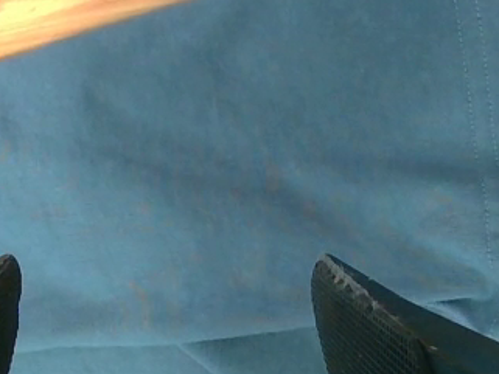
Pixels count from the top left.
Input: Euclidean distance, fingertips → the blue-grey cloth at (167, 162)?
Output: 97 mm
